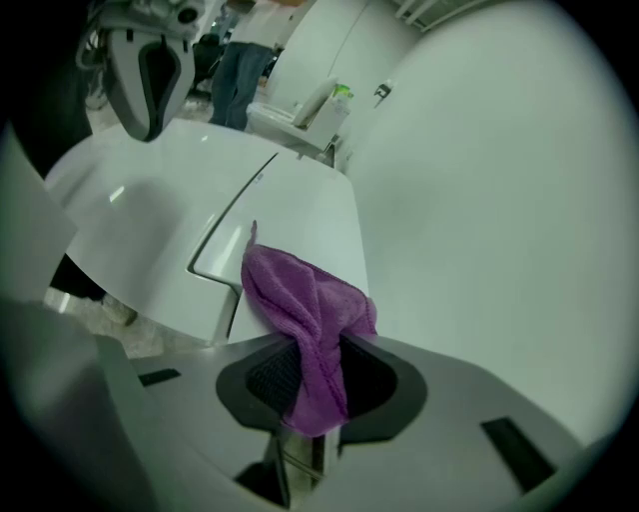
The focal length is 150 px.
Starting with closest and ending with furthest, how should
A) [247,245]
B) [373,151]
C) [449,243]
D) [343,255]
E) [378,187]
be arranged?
[247,245], [343,255], [449,243], [378,187], [373,151]

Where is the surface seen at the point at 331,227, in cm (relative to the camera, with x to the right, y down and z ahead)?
(1.7, -4.6, 23.2)

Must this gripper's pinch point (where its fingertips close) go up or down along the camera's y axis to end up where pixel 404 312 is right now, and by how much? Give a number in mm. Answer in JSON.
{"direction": "down", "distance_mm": 83}

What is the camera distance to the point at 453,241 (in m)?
0.274

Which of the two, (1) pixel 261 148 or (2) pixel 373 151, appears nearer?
(1) pixel 261 148

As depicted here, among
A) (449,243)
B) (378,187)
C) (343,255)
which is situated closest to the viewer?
(343,255)

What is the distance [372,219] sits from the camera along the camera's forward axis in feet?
2.006

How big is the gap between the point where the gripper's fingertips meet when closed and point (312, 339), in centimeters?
0.9

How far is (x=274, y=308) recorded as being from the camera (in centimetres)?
11.1

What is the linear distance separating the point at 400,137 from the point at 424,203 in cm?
52.2

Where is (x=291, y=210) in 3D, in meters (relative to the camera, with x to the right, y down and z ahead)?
(-0.044, -0.068, 0.214)

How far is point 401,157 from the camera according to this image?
556mm

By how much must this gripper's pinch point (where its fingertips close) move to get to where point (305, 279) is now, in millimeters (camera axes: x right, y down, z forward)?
(-6, -35, 14)

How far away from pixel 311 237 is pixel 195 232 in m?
0.140

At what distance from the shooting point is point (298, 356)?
95mm

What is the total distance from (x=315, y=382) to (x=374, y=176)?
868 millimetres

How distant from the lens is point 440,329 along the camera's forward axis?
0.777 feet

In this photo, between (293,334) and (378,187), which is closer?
(293,334)

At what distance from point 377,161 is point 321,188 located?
2.298 ft

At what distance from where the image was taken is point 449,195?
309 mm

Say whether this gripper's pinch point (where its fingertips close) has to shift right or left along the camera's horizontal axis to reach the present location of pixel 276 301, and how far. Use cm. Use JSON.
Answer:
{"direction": "left", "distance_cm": 2.8}

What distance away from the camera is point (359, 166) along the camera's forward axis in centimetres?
96.3

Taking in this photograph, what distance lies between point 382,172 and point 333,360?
2.672ft

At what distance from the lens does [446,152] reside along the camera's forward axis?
1.103ft

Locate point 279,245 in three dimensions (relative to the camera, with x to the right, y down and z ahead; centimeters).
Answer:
(-5.0, -1.4, 17.3)

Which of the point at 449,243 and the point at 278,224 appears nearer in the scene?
the point at 278,224

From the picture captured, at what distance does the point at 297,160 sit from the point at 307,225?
0.699 feet
